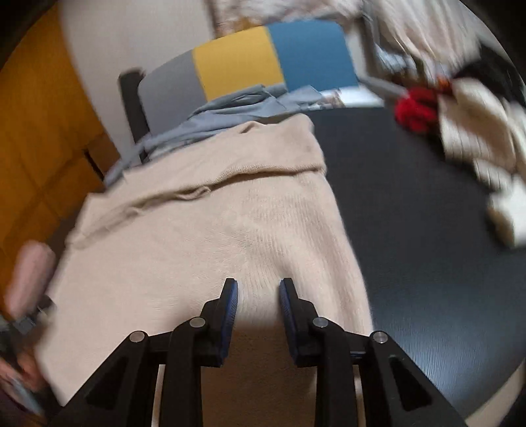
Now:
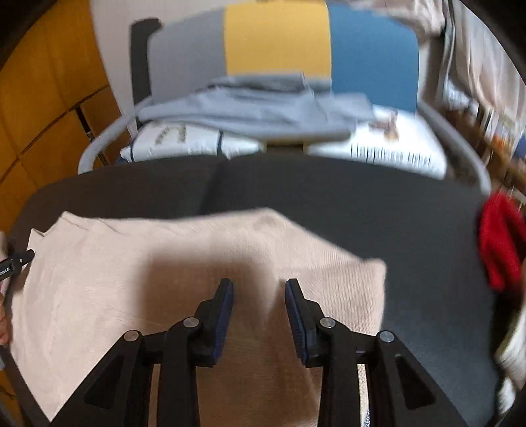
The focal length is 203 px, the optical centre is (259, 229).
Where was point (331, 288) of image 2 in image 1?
[279, 135]
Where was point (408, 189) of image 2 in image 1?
[331, 112]
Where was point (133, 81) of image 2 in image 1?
[131, 124]
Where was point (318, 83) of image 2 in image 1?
[275, 89]
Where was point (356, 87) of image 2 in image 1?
[305, 83]
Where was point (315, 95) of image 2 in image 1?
[275, 98]
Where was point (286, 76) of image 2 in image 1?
[250, 89]
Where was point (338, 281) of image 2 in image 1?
[282, 133]
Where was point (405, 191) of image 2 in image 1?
[328, 113]
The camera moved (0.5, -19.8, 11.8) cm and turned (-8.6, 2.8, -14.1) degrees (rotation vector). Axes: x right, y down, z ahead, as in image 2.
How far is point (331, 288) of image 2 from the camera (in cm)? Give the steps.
Match in image 1: (279, 135)
Lens distortion: too large to triangulate
Depth ≈ 12.2 cm
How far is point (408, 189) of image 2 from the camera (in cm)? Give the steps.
Match in image 1: (331, 112)
Lens distortion: too large to triangulate
Depth ≈ 20.0 cm
